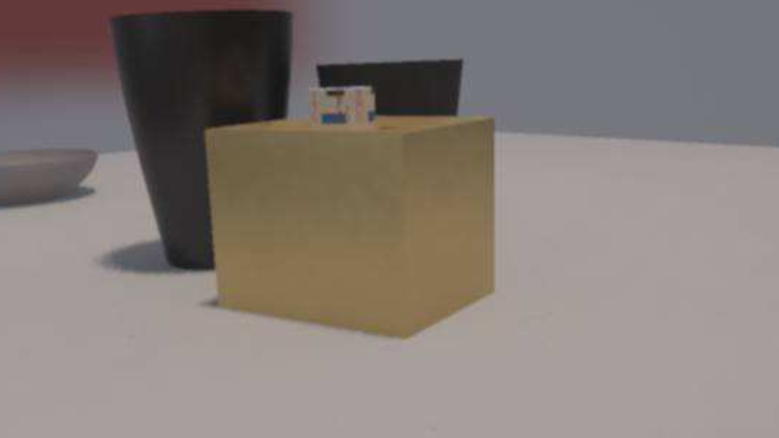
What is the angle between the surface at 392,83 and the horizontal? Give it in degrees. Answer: 83°.
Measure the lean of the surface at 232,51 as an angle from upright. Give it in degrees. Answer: 6°.
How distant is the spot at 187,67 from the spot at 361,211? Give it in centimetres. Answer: 12.1 centimetres.
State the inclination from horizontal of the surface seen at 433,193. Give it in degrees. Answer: 90°.
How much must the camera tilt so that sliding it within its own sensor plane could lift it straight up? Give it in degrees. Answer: 10°.
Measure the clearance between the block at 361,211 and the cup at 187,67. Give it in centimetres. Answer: 2.3 centimetres.
